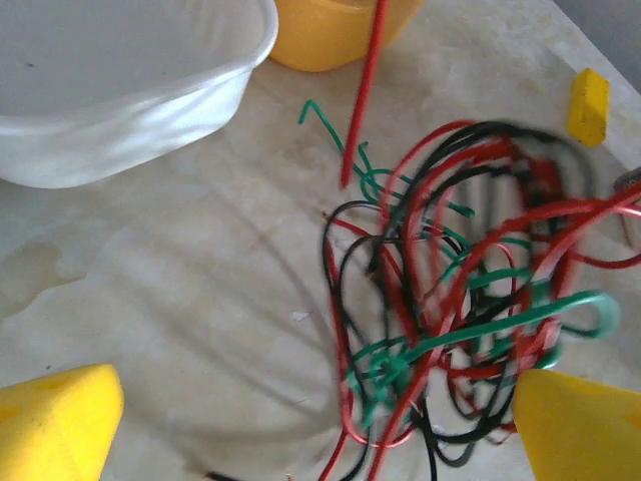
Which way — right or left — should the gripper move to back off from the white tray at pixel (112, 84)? right
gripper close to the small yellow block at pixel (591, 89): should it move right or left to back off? left
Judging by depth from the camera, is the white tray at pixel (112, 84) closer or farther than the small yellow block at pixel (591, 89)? closer
